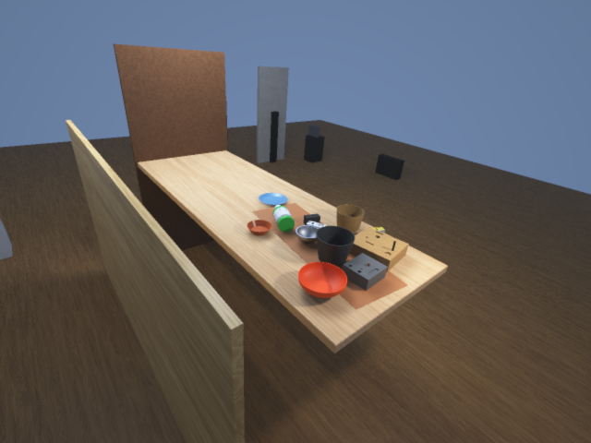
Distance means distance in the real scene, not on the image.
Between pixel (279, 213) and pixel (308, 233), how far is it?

13.7 centimetres

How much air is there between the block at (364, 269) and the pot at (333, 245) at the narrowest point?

2.3 centimetres

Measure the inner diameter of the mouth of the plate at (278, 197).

12.9 centimetres

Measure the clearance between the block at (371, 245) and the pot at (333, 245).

1.4 centimetres

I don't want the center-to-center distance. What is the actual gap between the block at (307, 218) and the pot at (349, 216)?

6.2 centimetres

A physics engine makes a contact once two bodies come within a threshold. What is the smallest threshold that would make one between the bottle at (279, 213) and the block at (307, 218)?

5.5 centimetres

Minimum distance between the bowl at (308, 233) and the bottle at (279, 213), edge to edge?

3.4 centimetres

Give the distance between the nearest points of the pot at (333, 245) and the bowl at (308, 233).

2.7 centimetres

